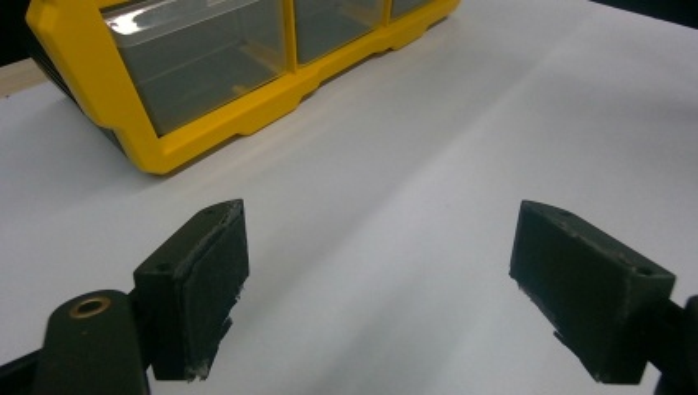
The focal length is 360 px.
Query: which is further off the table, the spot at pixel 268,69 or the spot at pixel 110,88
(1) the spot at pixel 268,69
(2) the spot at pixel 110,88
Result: (2) the spot at pixel 110,88
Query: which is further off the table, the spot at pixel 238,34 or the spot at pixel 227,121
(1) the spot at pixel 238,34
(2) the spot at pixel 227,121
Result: (1) the spot at pixel 238,34
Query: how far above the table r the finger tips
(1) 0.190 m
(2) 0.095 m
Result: (2) 0.095 m
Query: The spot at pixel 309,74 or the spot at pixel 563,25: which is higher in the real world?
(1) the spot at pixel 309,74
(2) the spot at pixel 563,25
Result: (1) the spot at pixel 309,74
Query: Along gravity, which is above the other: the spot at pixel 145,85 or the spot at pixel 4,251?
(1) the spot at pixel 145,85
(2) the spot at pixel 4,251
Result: (1) the spot at pixel 145,85
